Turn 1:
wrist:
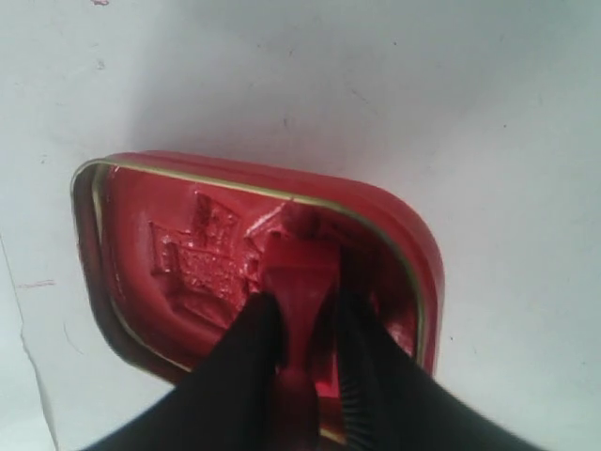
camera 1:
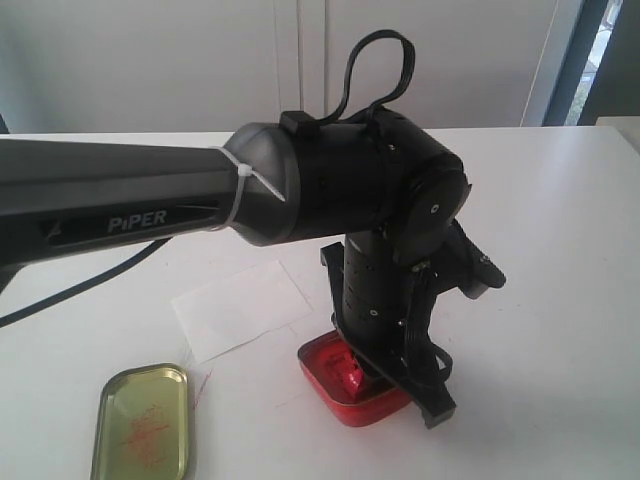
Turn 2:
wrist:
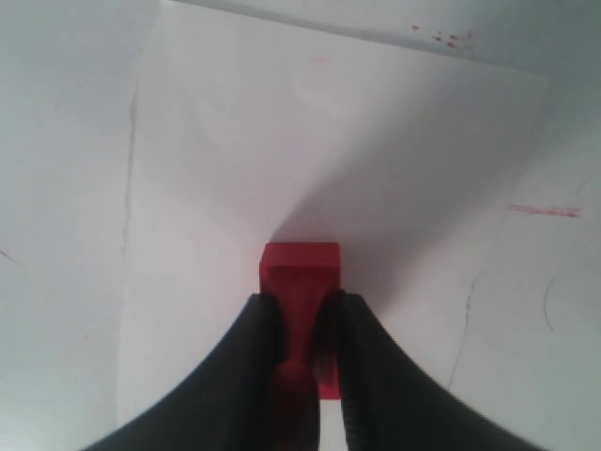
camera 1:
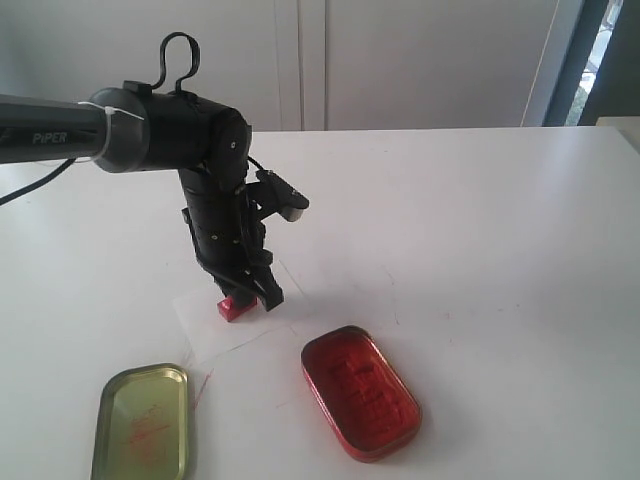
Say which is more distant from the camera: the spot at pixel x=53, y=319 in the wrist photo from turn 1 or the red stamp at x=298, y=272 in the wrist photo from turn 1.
It would be the spot at pixel x=53, y=319 in the wrist photo from turn 1.
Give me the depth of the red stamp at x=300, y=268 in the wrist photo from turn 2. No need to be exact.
0.11 meters, roughly.
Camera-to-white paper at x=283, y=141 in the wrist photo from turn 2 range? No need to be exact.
Roughly 0.13 meters.
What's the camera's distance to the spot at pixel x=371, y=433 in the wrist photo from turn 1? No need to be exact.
The camera is 0.06 meters from the spot at pixel x=371, y=433 in the wrist photo from turn 1.
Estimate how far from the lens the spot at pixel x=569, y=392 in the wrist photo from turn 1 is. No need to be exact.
It's about 0.21 meters away.
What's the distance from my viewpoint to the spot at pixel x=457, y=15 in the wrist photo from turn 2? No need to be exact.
Depth: 0.11 meters.
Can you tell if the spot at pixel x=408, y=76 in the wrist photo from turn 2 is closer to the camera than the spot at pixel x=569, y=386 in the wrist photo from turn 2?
yep
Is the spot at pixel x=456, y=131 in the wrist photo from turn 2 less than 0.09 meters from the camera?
nope
